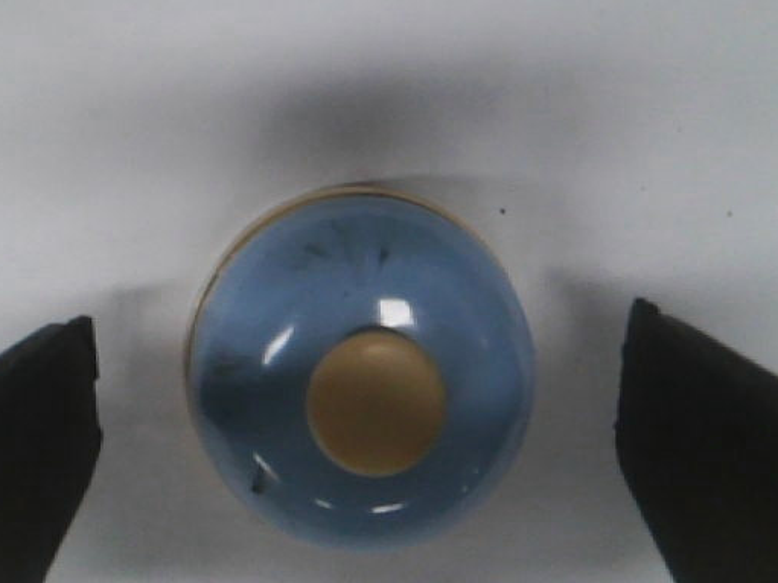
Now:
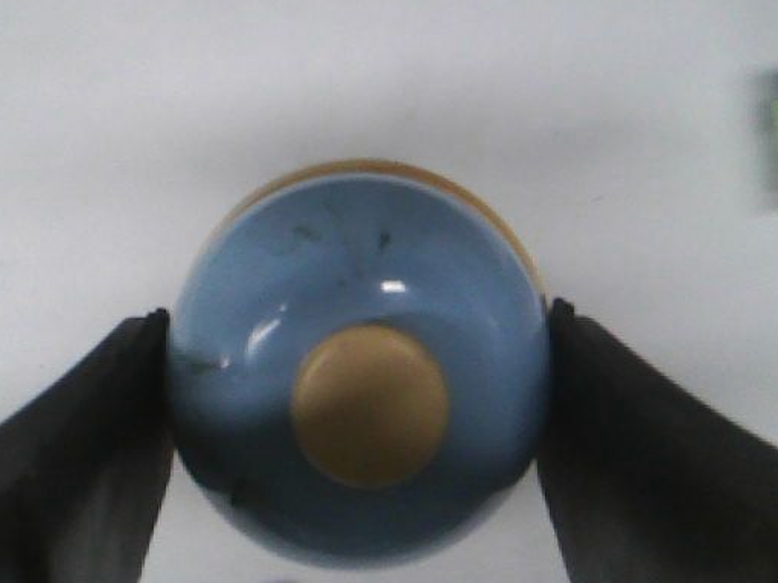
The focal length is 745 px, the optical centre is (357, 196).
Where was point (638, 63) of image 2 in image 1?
out of view
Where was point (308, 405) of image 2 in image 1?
moved
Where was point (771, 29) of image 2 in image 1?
out of view
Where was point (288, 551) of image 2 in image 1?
moved
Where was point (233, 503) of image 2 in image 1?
on the gripper
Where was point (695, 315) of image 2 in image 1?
out of view
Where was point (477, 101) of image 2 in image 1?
[602, 83]
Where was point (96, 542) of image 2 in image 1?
on the gripper
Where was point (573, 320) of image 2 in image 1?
on the gripper
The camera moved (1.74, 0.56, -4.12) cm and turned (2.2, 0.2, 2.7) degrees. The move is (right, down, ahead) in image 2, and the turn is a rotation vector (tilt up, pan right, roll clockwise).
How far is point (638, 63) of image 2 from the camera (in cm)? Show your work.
In image 1: out of view, so can't triangulate
Depth ≈ 20.0 cm
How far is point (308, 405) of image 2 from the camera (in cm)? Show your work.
In image 1: it moved, so can't triangulate
Depth ≈ 9.2 cm
